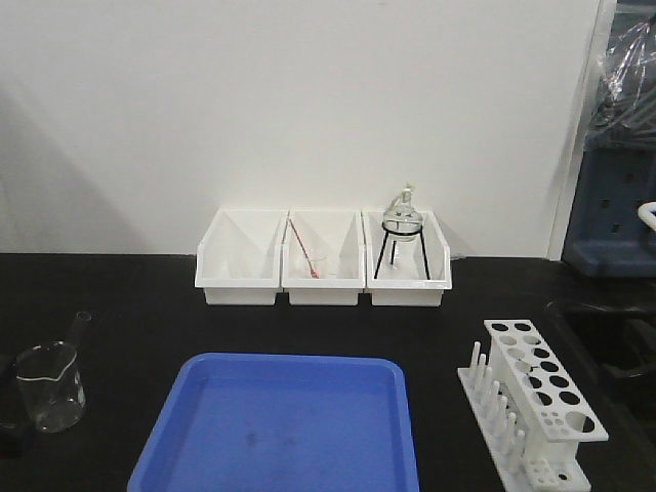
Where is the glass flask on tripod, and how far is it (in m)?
(403, 221), 1.005 m
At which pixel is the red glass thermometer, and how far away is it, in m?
(312, 270), 1.041 m
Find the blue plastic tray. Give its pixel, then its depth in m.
(226, 408), 0.726 m
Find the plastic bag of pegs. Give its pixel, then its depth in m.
(624, 118), 0.920 m
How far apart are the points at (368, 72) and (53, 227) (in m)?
0.771
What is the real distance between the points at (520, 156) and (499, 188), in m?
0.077
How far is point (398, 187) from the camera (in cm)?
107.6
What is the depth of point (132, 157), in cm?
107.2
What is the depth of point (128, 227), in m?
1.136
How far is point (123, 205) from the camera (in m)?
1.116
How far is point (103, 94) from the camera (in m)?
1.018
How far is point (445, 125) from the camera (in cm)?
102.7
